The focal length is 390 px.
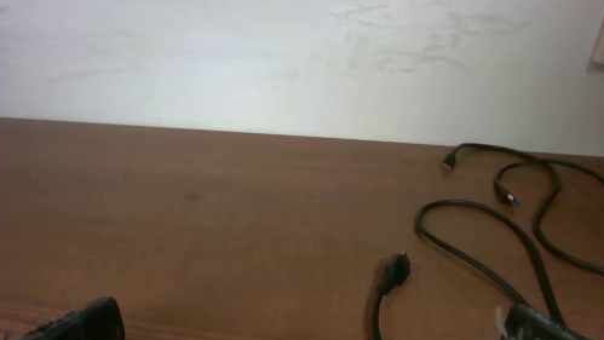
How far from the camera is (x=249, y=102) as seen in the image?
62.5cm

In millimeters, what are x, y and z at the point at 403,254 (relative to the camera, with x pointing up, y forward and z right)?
(-80, 365, 96)

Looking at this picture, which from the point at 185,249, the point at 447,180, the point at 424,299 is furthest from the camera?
the point at 447,180

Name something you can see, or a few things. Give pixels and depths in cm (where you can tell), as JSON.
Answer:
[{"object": "small plug", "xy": [396, 268], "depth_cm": 35.7}, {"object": "cables", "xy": [483, 207]}]

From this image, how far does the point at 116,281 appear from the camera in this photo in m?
0.35

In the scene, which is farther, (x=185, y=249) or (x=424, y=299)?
(x=185, y=249)

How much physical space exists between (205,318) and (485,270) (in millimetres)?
254

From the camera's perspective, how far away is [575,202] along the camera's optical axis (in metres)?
0.47

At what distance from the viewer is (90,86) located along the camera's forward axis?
0.65m

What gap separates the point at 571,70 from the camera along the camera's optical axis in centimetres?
54.0

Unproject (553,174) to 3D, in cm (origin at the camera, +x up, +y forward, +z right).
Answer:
(-0.7, 53.1, 35.0)

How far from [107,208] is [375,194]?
31.2 cm

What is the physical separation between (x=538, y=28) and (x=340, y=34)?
268 millimetres

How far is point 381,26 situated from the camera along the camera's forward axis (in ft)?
1.80

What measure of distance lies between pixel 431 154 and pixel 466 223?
17.7cm

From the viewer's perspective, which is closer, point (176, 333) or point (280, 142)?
point (176, 333)

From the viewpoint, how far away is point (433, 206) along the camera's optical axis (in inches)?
18.02

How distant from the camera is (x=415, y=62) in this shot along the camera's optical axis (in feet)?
1.85
